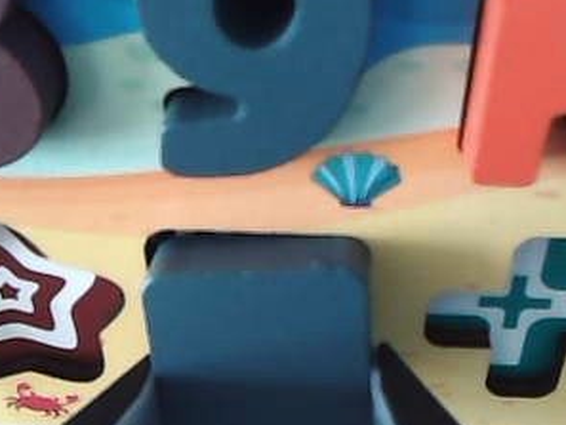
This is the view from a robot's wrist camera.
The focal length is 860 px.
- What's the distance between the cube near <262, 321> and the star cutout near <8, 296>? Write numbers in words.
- Five centimetres
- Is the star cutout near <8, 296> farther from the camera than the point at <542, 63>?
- Yes
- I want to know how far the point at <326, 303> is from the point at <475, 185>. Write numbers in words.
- Three centimetres
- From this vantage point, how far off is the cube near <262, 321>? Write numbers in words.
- Twelve centimetres
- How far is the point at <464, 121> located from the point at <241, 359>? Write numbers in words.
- Five centimetres
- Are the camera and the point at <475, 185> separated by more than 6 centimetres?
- Yes
